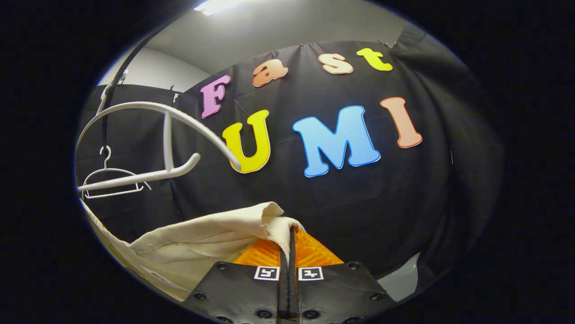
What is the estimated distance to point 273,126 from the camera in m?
0.655

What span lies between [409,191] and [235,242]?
73.2 cm

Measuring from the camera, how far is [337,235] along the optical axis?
54.9 centimetres

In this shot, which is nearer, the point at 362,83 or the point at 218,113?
the point at 362,83

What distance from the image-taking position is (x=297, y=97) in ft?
2.098

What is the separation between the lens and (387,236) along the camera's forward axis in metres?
0.498

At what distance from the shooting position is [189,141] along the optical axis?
0.741 metres

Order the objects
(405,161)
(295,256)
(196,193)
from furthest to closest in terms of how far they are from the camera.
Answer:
(196,193), (405,161), (295,256)

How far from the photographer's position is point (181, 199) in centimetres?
67.1

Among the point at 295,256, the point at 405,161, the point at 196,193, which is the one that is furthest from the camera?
the point at 196,193

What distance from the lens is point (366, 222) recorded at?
529mm

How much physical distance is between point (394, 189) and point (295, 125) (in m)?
0.568

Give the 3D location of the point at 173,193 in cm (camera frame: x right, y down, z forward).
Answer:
(-74.3, 20.4, 68.8)

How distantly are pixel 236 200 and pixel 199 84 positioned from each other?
1.060 meters

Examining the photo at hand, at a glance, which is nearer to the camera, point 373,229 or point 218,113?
point 373,229

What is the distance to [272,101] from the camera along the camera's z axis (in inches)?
26.41

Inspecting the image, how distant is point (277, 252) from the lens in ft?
0.293

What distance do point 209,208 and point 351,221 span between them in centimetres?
70.4

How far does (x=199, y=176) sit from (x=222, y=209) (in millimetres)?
250

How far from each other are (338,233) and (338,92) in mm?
752

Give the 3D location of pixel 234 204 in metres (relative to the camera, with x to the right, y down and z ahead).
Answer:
(-0.260, 0.211, 0.636)

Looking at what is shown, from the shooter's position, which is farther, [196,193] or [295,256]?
[196,193]

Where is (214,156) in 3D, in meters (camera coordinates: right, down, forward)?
(-0.389, -0.054, 0.680)
